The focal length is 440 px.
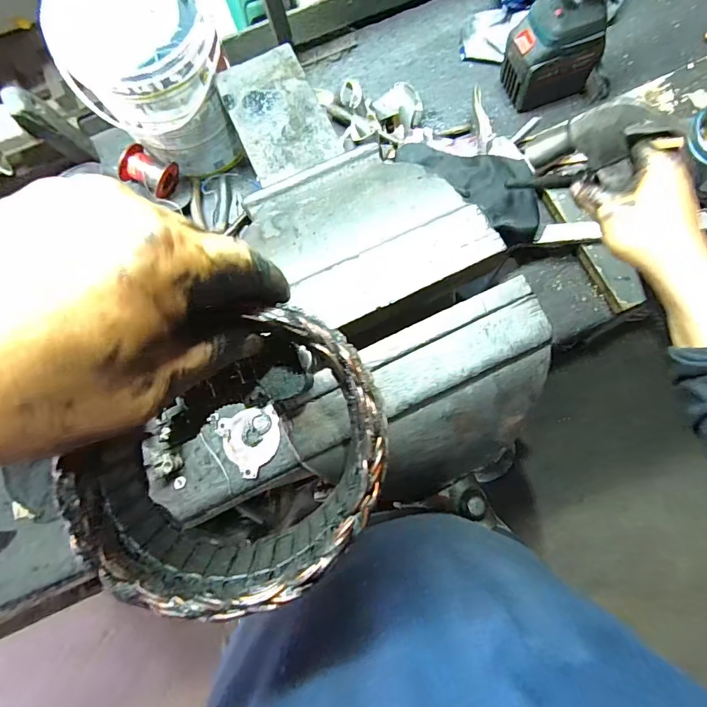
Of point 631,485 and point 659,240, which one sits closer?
point 659,240

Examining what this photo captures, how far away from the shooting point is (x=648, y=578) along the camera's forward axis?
4.082 ft

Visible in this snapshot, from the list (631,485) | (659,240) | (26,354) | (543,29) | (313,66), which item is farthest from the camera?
(631,485)

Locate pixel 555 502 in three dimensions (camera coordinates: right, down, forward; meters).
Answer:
(0.648, 0.467, 1.388)

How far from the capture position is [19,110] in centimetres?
53.3

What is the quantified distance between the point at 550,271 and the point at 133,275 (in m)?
0.566

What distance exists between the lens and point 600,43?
0.525 m

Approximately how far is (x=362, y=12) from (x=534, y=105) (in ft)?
1.007

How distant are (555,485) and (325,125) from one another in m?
1.324

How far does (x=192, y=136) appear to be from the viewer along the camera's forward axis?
1.843 feet

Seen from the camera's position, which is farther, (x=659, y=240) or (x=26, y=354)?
(x=659, y=240)

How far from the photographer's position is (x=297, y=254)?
0.337 metres

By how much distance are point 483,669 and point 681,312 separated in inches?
11.78

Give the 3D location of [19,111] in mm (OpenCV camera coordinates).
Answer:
(-400, -294, 532)

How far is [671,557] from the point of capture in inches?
47.55

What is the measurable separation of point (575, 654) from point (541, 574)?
6.8 centimetres

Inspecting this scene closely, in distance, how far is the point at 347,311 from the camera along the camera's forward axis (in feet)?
1.005

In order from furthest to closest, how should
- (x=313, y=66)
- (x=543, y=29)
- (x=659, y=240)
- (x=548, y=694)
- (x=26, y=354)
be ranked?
(x=313, y=66)
(x=543, y=29)
(x=659, y=240)
(x=548, y=694)
(x=26, y=354)

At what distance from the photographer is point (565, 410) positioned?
4.420ft

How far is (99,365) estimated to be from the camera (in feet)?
0.423

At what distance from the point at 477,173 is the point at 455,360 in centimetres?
35.7

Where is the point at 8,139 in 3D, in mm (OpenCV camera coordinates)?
(-440, -277, 571)

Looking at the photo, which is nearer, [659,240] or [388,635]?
[388,635]
